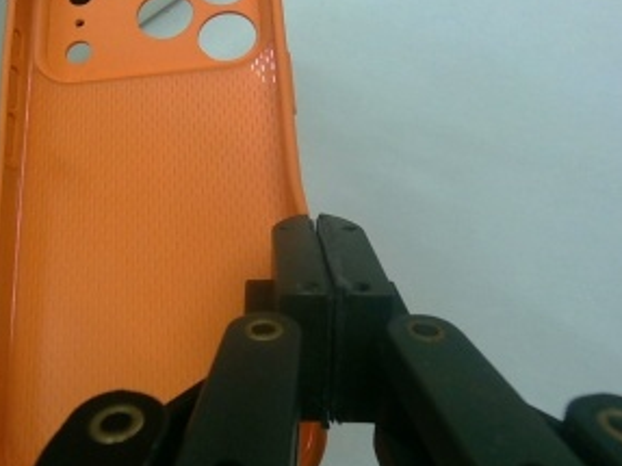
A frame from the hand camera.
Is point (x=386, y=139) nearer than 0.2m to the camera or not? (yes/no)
No.
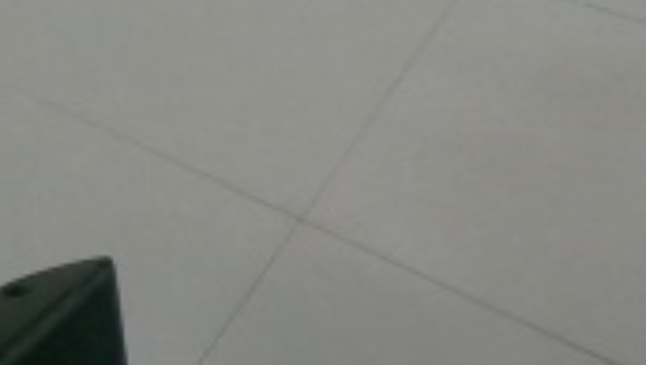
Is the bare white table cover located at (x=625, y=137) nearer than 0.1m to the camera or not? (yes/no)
No.
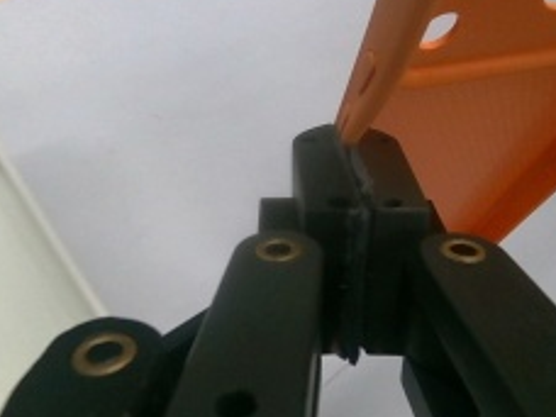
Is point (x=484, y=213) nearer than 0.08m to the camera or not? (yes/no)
No.
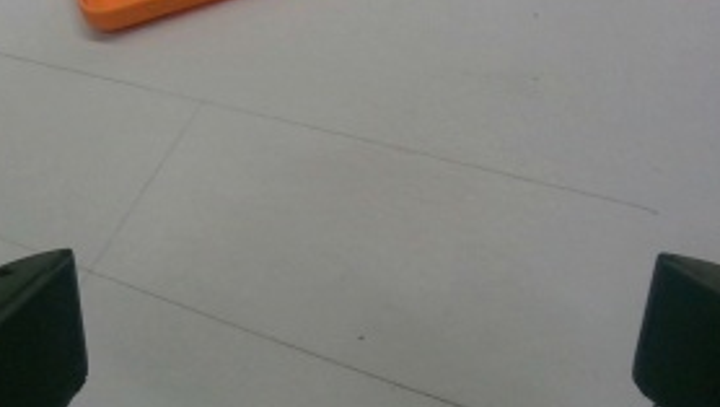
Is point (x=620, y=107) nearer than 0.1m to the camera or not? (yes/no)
No.
